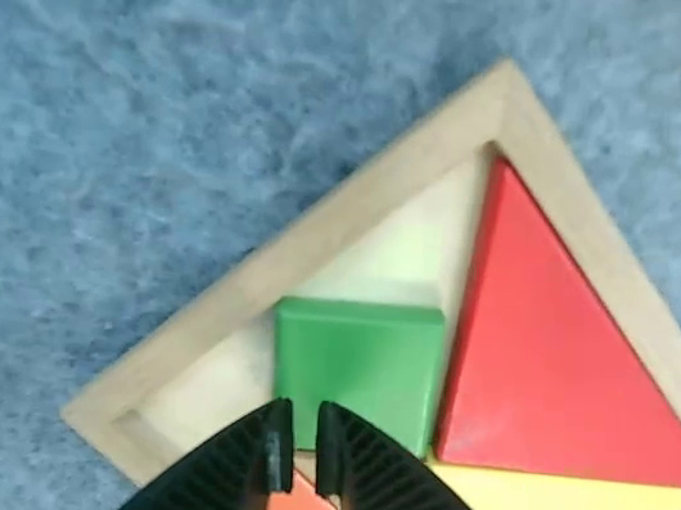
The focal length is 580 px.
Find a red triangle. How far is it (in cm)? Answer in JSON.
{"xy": [553, 395], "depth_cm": 12.6}
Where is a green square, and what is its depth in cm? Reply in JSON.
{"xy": [370, 359], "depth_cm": 12.4}
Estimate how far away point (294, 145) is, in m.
0.116
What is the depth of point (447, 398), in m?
0.129
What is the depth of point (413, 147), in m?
0.107
